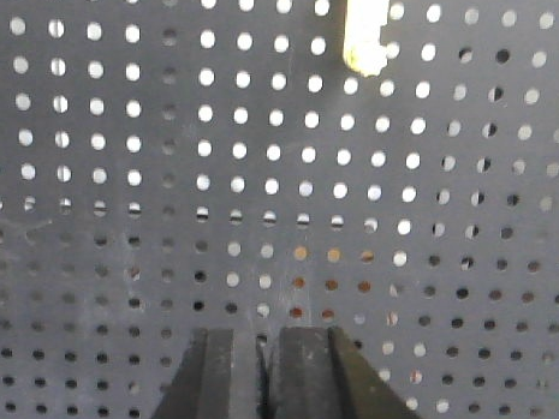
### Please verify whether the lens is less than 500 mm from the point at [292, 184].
Yep

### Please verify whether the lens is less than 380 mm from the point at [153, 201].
Yep

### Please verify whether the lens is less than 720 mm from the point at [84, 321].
Yep

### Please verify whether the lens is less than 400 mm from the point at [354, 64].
Yep

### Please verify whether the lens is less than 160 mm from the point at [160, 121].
Nope

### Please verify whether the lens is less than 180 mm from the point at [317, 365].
Yep

